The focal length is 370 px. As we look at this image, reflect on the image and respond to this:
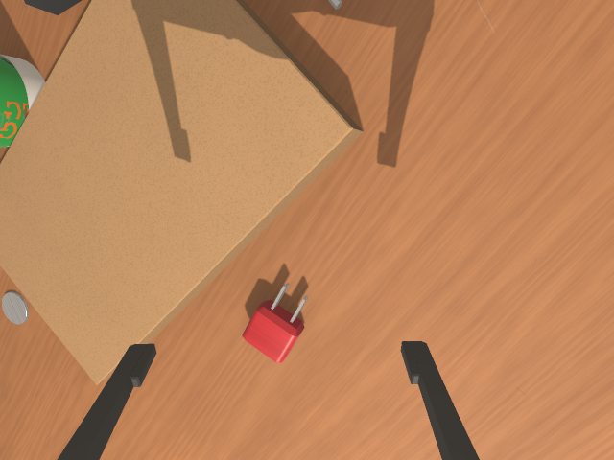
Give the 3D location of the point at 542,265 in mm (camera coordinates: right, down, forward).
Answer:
(107, 16, 170)

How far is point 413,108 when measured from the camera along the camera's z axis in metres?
0.174

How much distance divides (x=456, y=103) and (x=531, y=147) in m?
0.037

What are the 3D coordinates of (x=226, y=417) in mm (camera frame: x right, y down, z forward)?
(-52, 123, 245)

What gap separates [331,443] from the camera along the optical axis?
22.4 cm

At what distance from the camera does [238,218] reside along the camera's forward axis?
0.598 feet

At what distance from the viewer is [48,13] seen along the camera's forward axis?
0.744ft

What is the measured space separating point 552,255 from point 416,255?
0.191ft

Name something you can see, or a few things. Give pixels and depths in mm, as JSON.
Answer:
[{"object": "coin", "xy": [14, 308], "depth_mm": 287}, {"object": "charger", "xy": [274, 328], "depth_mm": 202}, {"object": "box", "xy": [155, 166], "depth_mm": 191}]

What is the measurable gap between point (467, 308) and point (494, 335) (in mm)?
18

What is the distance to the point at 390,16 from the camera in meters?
0.169

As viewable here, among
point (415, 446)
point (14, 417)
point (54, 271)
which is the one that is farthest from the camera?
point (14, 417)

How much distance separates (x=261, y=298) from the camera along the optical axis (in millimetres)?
219

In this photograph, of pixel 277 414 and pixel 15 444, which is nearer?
pixel 277 414

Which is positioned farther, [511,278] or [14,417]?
[14,417]

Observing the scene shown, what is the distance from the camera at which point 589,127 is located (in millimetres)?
154

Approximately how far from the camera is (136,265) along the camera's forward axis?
0.683 feet

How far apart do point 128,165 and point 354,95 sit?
0.400 ft
